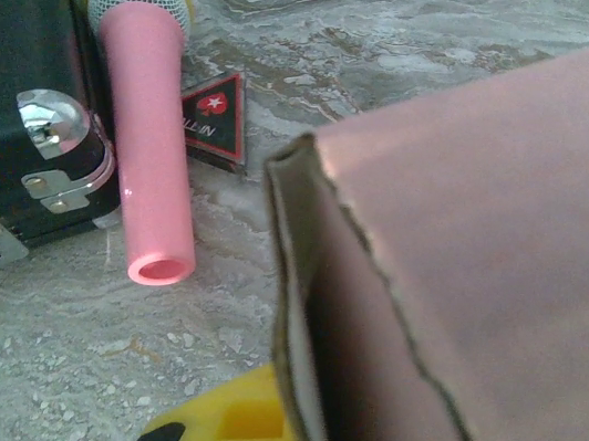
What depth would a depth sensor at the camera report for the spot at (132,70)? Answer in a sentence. I'd say 185 millimeters.
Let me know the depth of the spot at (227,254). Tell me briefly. Approximately 178 millimeters.
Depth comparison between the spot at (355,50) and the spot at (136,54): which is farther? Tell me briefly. Farther: the spot at (355,50)
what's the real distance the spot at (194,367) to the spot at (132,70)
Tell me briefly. approx 123 millimeters
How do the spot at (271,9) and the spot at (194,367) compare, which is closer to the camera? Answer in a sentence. Pretty sure it's the spot at (194,367).
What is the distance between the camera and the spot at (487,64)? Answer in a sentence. It's roughly 236 millimeters from the lens.
